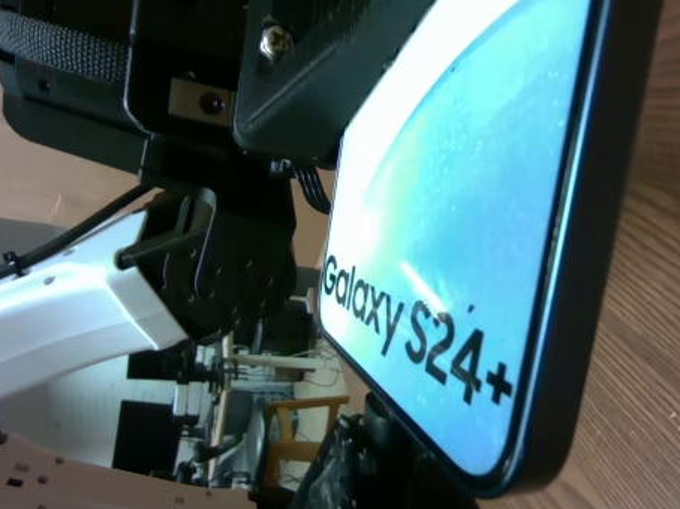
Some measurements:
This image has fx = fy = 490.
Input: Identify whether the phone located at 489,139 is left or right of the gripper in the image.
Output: right
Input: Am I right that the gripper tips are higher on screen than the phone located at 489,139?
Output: no
